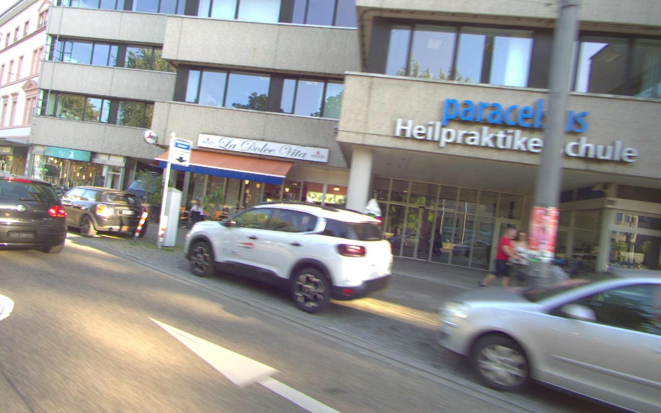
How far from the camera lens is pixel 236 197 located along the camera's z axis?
662 inches

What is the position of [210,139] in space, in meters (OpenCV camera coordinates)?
(-5.49, -3.31, 15.38)

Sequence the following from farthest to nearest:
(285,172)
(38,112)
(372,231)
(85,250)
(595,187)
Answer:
1. (38,112)
2. (285,172)
3. (595,187)
4. (85,250)
5. (372,231)

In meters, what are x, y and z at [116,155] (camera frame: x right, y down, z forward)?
(-15.09, -4.05, 23.77)

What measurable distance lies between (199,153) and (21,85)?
24.4 meters

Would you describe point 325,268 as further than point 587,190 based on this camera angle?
No

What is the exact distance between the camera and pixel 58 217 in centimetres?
634

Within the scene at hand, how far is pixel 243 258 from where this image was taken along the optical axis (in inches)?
246

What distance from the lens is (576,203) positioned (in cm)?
1166

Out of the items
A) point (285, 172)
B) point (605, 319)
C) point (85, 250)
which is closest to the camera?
point (605, 319)

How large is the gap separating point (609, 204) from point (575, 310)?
30.2 ft

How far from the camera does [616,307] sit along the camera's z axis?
4.19 meters

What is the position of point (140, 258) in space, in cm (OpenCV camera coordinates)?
(-443, 96, 785)

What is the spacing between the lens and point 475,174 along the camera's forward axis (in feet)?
38.9

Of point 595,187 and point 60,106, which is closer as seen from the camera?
point 595,187

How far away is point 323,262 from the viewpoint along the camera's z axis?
17.5 feet

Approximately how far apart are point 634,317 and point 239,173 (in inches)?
512

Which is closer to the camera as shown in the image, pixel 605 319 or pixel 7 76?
pixel 605 319

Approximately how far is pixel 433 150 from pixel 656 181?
6084 millimetres

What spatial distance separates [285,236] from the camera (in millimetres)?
5834

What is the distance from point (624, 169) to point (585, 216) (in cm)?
593

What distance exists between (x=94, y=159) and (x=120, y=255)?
67.8 feet

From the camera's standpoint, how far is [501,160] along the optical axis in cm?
939
